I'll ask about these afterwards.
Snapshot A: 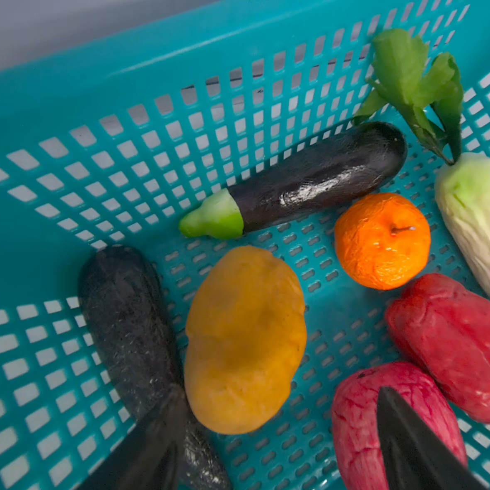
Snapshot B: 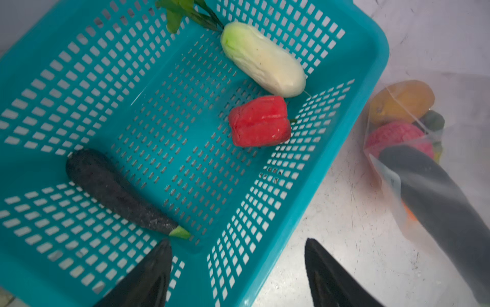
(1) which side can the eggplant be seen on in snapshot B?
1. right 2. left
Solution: 2
